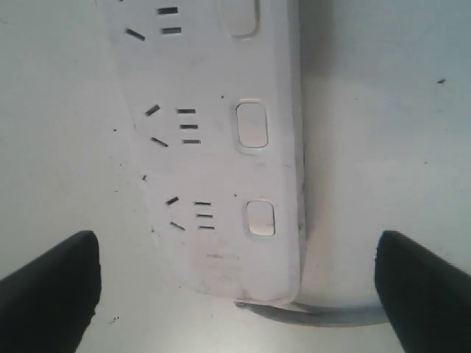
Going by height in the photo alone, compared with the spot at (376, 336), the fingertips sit higher.
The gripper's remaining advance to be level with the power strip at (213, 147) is 0.032 m.
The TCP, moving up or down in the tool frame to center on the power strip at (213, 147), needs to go 0.027 m up.
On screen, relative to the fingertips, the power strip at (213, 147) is higher.
